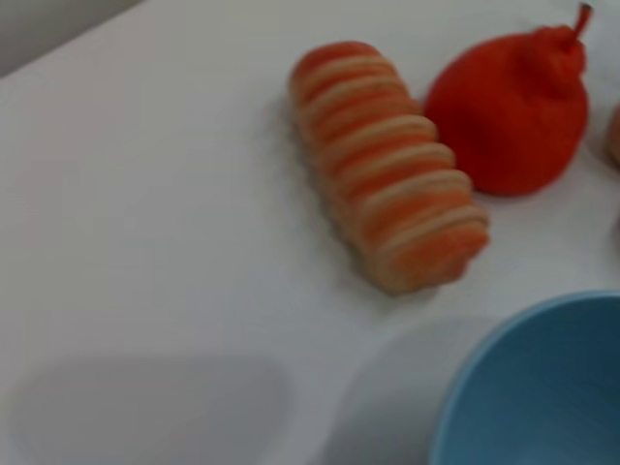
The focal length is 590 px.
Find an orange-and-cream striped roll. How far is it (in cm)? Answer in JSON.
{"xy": [387, 165], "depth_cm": 26.3}
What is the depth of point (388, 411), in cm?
24.2
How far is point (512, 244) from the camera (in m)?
0.295
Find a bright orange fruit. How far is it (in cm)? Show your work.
Pixel: (513, 108)
Edges: (499, 37), (551, 181)
Span in the image = √((551 − 499)² + (181 − 37)²) = 153 px
Real span ≈ 7.7 cm
Distance = focal length × real span ÷ span in the image = 590 × 7.7 ÷ 153 = 29.7 cm
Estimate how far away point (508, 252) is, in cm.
29.2
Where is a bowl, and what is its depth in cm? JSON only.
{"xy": [542, 388], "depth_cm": 21.2}
